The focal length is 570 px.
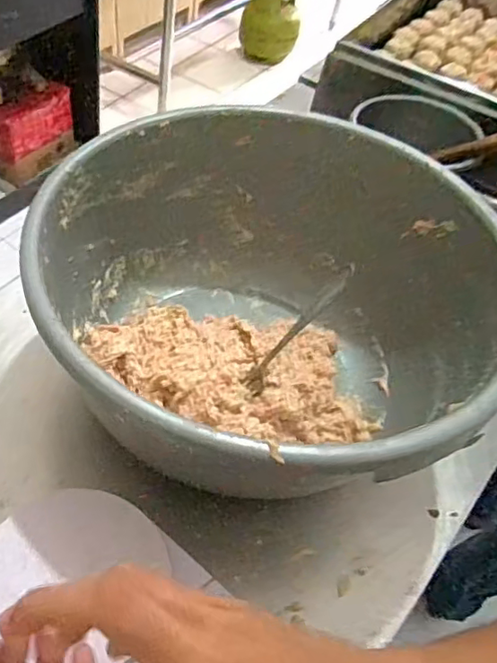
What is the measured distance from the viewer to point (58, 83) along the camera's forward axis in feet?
6.714

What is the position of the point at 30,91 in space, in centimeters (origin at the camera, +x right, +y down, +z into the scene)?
(-78.0, -82.3, 198.7)

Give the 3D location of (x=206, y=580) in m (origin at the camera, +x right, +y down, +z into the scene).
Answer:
(-0.033, 0.190, 0.413)

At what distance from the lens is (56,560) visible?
0.376 meters

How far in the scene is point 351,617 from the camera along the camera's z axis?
0.446 metres

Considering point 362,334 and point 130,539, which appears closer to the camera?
point 130,539

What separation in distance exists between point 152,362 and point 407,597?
283 millimetres

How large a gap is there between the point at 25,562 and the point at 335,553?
25.5 cm

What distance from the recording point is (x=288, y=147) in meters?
0.620

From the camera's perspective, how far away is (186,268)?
653 mm

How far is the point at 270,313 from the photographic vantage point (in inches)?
25.56

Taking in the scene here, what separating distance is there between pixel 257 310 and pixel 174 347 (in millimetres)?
148

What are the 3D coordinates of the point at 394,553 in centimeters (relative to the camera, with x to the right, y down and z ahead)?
(11.5, 19.0, 49.5)

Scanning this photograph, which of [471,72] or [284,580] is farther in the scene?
[471,72]

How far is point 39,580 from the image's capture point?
0.365 metres

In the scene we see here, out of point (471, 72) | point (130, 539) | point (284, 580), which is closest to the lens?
point (130, 539)

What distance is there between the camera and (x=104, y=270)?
57.8 centimetres

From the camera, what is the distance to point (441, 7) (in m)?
1.226

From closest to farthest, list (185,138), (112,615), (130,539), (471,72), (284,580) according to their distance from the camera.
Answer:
1. (112,615)
2. (130,539)
3. (284,580)
4. (185,138)
5. (471,72)

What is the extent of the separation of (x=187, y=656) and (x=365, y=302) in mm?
500

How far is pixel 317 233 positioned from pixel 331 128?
100mm

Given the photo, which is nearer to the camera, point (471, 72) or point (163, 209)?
point (163, 209)

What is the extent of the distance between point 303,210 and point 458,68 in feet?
1.871
